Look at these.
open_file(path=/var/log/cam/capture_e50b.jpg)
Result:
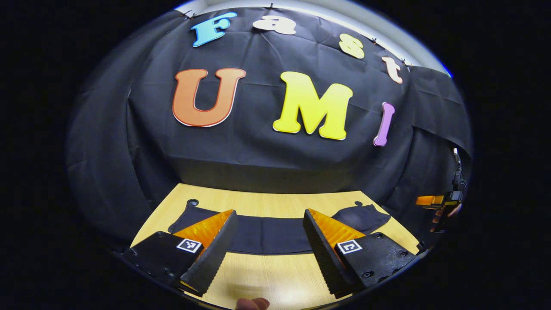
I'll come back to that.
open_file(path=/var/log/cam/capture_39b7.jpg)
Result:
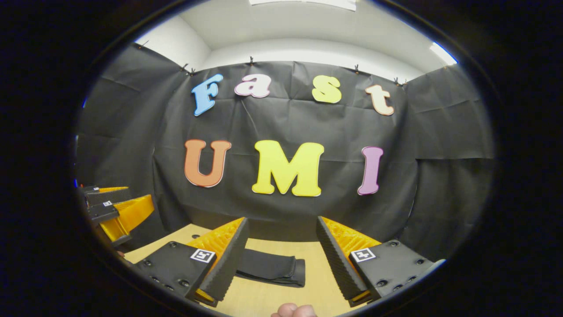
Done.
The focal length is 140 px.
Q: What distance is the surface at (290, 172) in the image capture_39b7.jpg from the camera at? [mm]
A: 663
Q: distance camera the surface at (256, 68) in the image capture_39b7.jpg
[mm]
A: 676
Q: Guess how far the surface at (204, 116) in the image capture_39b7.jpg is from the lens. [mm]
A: 691
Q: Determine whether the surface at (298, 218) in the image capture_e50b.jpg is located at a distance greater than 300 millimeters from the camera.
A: yes
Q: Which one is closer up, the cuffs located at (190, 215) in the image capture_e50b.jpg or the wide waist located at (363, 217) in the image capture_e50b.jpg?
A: cuffs
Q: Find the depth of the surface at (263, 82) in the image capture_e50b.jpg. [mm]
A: 486
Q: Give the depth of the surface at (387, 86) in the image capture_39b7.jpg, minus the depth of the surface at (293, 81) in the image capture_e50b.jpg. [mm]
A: 136
